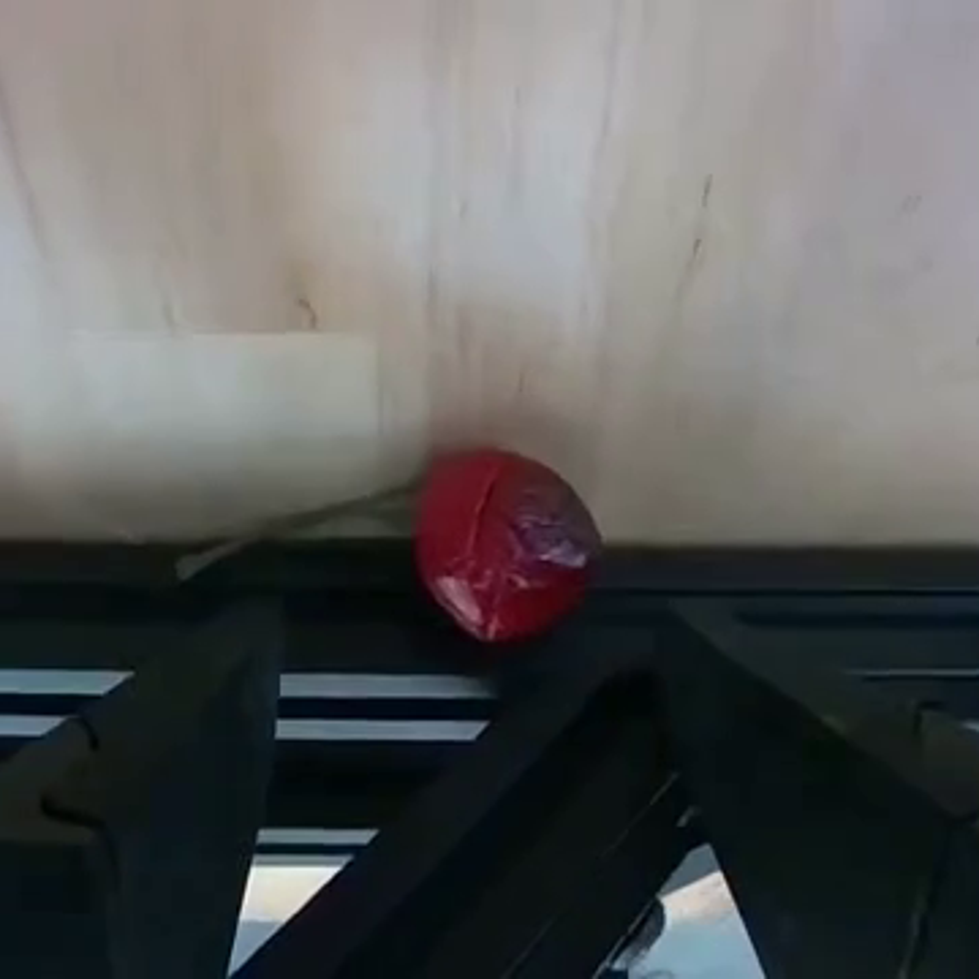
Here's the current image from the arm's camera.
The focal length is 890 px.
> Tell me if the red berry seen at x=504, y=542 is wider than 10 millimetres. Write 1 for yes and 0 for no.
1
